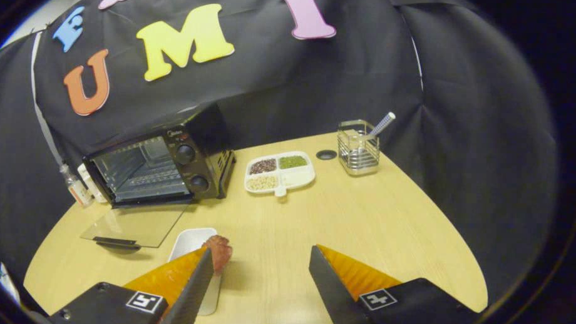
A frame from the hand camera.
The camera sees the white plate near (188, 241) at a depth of 26 centimetres.
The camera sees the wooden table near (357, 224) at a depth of 30 centimetres.
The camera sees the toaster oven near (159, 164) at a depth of 52 centimetres.
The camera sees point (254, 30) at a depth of 54 centimetres.
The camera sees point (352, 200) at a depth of 35 centimetres.
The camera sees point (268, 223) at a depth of 33 centimetres.
